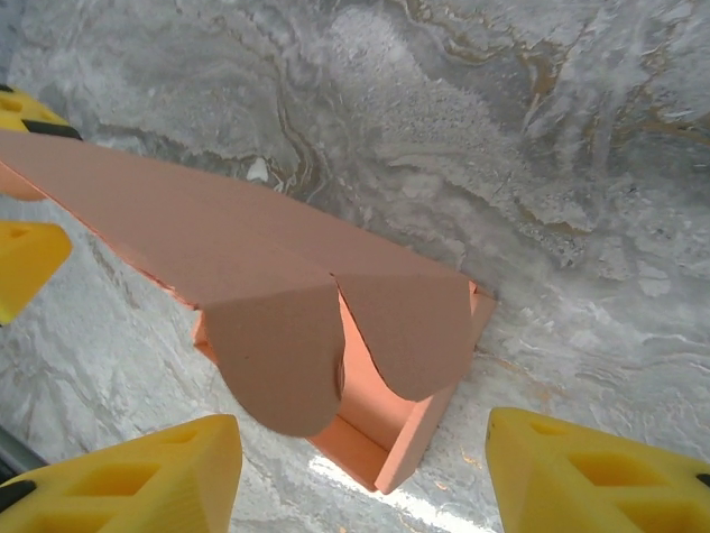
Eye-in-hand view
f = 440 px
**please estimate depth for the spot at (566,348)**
20.3 cm, roughly.

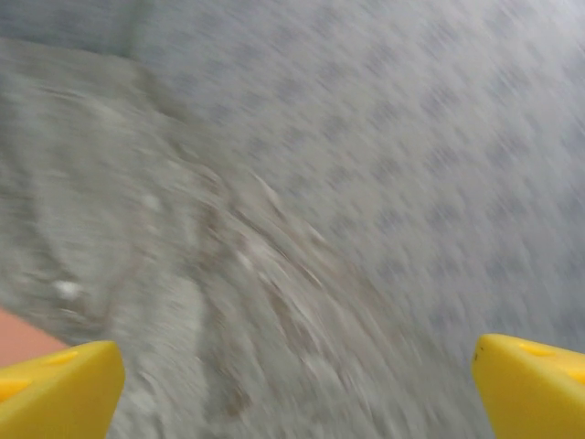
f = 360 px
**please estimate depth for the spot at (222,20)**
68.9 cm, roughly.

